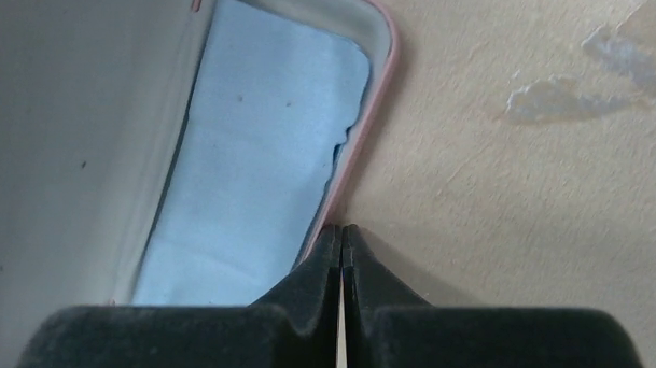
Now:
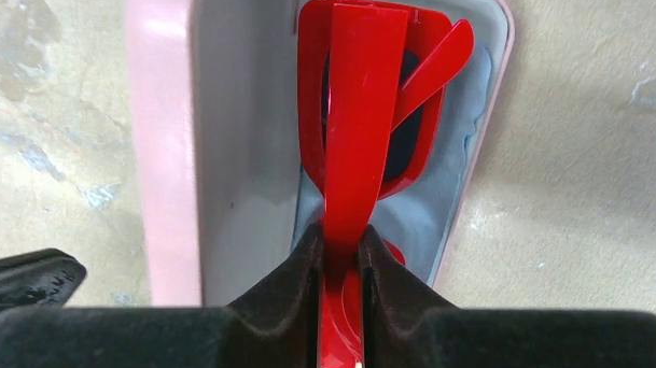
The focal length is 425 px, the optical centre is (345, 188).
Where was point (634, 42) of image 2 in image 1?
[506, 50]
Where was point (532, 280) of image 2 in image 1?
hidden
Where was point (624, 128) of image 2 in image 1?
[502, 139]
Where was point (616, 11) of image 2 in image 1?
[487, 19]
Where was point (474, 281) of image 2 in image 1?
hidden
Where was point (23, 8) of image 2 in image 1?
out of view
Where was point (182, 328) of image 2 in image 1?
on the gripper
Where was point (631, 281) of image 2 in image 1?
hidden
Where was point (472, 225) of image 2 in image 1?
hidden
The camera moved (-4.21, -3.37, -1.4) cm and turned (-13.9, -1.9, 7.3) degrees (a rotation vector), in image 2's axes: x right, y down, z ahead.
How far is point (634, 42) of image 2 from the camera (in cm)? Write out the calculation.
Match in image 1: (506, 50)
Lens distortion: small
Corrected for the turn = (506, 50) rotated by (13.9, 1.9, -7.3) degrees = (515, -104)
Disparity in y = -104 - 42 = -146 px
Pixels from centre = -104 - 188 = -292 px
Depth = (focal length · move down - pixels from centre · move ahead) / disparity = (425 · (-3.37) - (-292) · (-1.4)) / (-146) = (-1432.25 - 408.8) / (-146) = -1841.05 / (-146) = 12.6 cm
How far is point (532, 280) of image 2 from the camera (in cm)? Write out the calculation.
Match in image 1: hidden, so can't triangulate
Depth ≈ 17.1 cm
